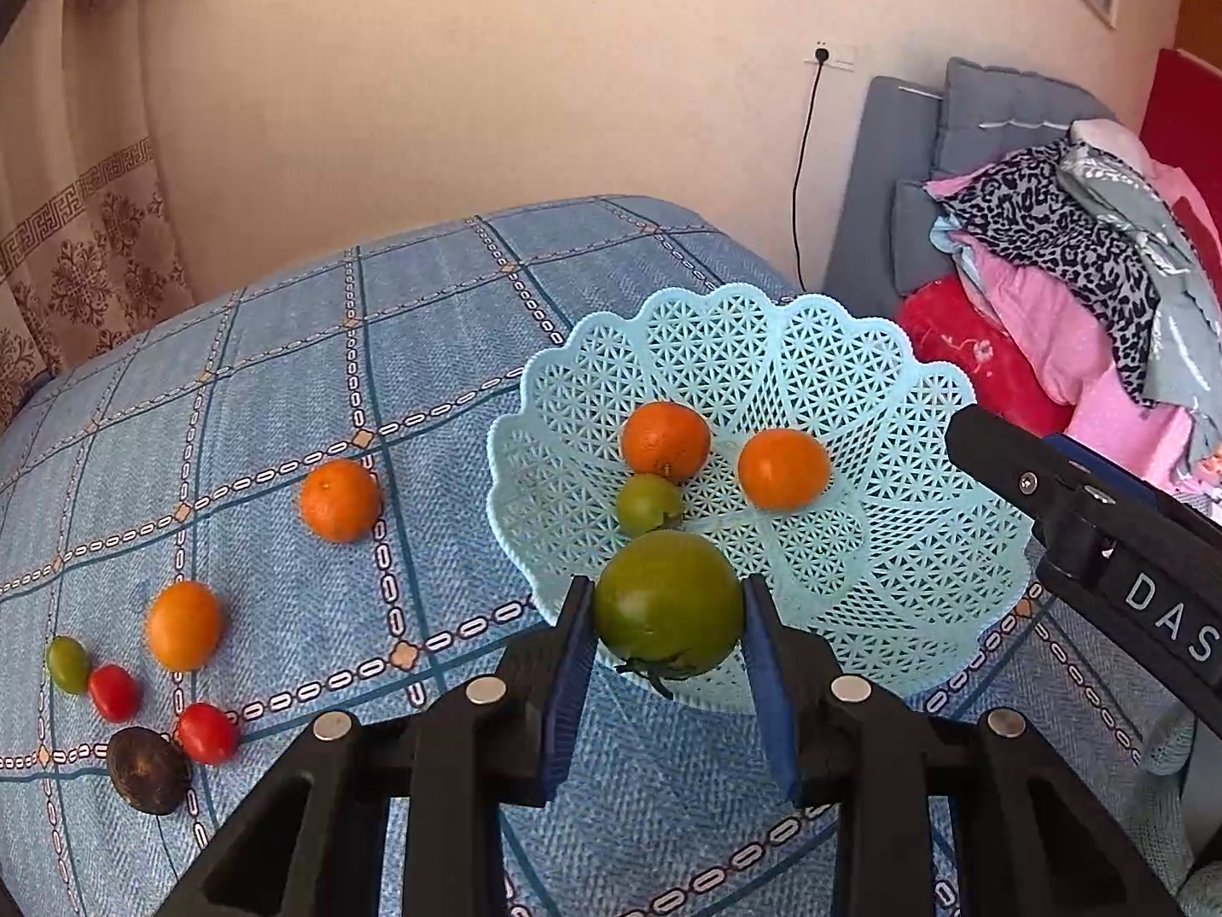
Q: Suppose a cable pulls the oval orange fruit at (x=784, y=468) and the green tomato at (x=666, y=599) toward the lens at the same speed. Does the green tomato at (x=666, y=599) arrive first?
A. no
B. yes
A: B.
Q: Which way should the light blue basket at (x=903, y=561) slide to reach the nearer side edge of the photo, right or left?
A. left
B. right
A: B.
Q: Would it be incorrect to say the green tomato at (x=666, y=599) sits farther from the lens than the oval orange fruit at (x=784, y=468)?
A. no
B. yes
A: B.
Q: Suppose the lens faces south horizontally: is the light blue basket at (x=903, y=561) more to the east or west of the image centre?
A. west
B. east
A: A.
